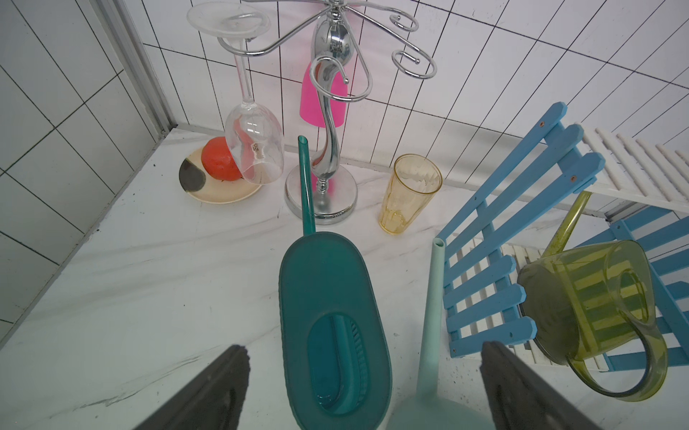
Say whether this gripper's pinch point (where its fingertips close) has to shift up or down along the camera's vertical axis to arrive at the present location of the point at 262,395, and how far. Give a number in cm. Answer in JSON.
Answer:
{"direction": "down", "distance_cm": 16.9}

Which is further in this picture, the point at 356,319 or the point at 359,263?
the point at 359,263

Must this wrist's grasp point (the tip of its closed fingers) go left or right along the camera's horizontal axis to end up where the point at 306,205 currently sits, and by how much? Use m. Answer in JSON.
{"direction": "left", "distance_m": 0.058}

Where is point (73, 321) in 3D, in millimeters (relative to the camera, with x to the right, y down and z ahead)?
(-360, 130, 313)

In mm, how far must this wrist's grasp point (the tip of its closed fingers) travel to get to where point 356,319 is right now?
128

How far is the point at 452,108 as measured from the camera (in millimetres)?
482

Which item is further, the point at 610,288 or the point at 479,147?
the point at 479,147

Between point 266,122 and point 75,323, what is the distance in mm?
349

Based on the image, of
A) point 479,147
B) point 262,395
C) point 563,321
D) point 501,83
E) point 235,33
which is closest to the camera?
point 235,33

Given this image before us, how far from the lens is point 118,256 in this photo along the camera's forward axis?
0.36 metres

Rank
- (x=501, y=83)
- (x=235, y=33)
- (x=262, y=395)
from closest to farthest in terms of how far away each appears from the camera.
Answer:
(x=235, y=33), (x=262, y=395), (x=501, y=83)

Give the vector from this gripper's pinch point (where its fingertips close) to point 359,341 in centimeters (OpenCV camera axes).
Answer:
(0.9, 5.8, 12.3)

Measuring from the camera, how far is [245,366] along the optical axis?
0.09m

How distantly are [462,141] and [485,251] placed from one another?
0.938ft

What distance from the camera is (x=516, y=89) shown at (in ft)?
1.49

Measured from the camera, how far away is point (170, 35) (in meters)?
0.42

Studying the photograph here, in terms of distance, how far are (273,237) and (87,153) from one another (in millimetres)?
317

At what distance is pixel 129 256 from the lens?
0.37 meters

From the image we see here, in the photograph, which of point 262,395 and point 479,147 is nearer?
point 262,395

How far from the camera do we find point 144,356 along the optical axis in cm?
30.8

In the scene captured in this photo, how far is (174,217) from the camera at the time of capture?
41.3 centimetres

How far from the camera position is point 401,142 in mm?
543

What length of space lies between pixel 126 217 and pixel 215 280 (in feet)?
0.61

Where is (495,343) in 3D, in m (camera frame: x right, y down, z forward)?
(0.053, 0.044, 0.088)

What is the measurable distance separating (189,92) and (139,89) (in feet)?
0.27

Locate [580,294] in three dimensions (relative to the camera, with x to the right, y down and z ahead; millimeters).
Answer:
(333, 109, 348)

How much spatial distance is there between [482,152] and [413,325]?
1.309ft
